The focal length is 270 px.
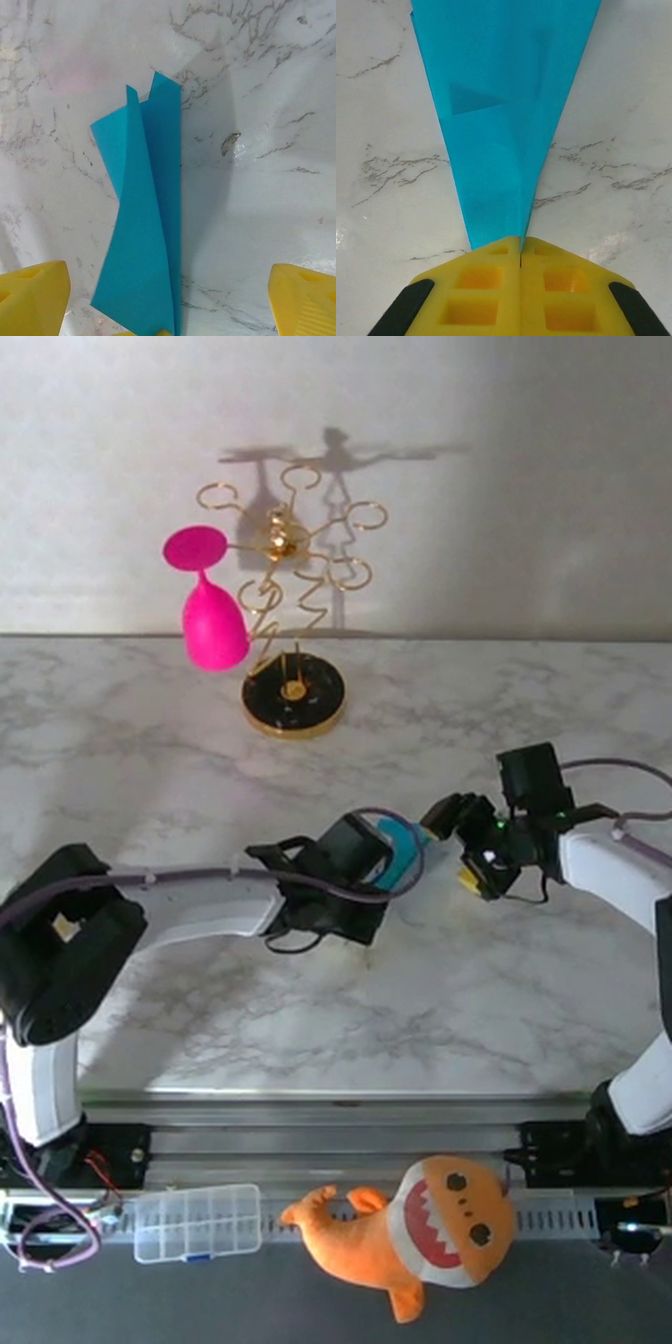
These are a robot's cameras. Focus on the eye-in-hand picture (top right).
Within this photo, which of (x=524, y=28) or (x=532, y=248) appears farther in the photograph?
(x=524, y=28)

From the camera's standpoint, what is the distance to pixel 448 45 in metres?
0.103

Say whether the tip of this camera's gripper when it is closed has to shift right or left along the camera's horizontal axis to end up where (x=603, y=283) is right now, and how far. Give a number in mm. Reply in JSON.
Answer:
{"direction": "right", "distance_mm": 16}

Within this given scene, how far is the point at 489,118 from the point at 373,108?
42 mm

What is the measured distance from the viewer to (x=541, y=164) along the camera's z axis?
109 millimetres

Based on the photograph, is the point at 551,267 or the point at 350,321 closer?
the point at 551,267

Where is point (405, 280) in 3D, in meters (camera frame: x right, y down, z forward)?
(-0.037, 0.042, 0.104)

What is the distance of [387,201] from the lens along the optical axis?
10.2cm

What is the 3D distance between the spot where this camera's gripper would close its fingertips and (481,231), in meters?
0.020

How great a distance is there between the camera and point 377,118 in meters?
0.101

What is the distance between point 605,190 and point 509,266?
61 millimetres

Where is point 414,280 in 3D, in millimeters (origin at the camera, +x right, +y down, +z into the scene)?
(-21, 26, 65)

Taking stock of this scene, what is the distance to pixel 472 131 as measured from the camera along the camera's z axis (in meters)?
0.106

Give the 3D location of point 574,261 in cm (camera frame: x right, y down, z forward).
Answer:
(1.9, 2.5, 7.1)

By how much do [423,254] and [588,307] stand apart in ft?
0.225

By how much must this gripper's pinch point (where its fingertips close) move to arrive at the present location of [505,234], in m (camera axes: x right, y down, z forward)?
(-0.005, -0.003, 0.014)

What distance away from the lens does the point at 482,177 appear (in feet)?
0.350

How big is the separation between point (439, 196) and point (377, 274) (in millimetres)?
36

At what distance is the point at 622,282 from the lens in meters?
0.061

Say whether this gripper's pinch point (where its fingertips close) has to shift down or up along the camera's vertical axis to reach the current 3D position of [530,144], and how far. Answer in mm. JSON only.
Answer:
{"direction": "up", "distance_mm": 39}

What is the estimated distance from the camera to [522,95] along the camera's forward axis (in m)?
0.107

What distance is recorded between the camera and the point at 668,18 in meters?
0.113

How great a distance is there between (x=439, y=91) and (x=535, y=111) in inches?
1.48

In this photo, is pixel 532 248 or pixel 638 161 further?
pixel 638 161

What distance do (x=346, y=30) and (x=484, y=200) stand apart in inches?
3.08
